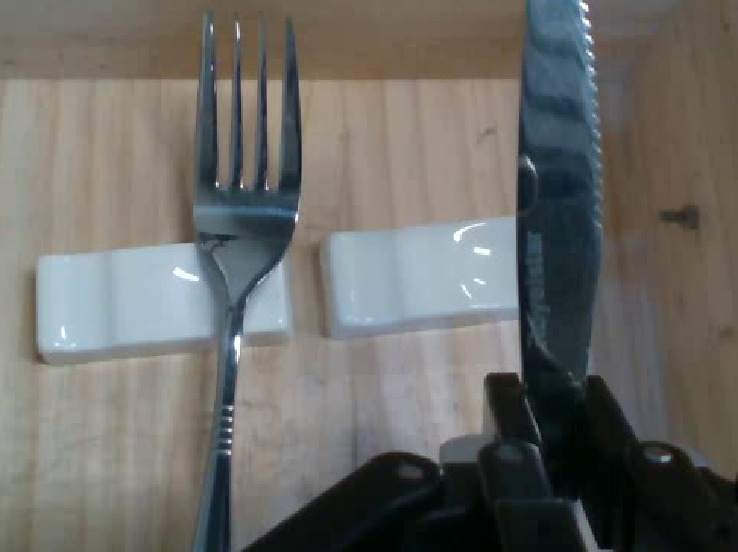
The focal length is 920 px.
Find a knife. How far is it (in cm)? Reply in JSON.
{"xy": [559, 172], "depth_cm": 16.2}
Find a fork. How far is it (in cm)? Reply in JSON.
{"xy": [243, 223], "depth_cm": 26.9}
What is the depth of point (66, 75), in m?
0.308
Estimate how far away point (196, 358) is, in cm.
28.9
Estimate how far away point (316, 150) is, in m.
0.313
